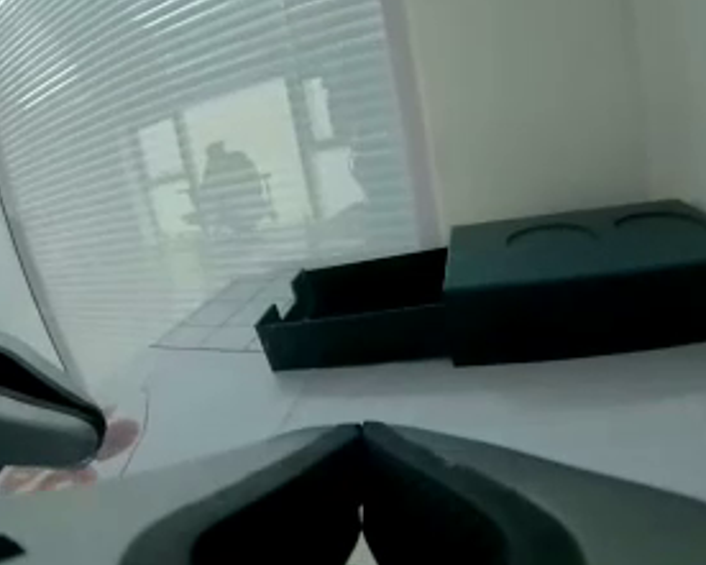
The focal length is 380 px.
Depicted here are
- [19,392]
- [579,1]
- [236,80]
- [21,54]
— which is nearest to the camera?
[19,392]

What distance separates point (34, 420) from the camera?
0.483 feet

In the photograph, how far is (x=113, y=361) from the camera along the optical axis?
0.89 m

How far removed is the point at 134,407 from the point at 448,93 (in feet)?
1.59

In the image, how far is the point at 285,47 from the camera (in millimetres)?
474

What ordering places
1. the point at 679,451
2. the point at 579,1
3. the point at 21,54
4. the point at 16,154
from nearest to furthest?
1. the point at 679,451
2. the point at 579,1
3. the point at 21,54
4. the point at 16,154

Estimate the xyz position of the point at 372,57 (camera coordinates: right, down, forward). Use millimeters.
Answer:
(24, -290, 447)

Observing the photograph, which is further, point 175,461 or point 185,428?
point 185,428

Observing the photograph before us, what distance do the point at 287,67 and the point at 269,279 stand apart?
1.026ft

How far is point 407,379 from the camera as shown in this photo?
0.29 metres

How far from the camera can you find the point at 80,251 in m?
0.77

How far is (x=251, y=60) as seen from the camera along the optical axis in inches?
19.47

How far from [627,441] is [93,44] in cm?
89.9

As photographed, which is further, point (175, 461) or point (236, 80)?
point (236, 80)

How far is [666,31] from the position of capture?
26.5cm

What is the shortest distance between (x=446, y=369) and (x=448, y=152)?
289 millimetres

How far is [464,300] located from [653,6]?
0.37 m

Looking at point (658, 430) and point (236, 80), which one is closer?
point (658, 430)

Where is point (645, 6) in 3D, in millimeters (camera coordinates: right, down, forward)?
(315, -289, 288)

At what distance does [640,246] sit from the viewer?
0.24 meters

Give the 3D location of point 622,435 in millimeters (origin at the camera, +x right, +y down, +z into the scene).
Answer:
(150, 89, 185)

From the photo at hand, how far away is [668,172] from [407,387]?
360 millimetres

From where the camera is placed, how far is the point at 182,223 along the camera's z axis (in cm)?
64.6
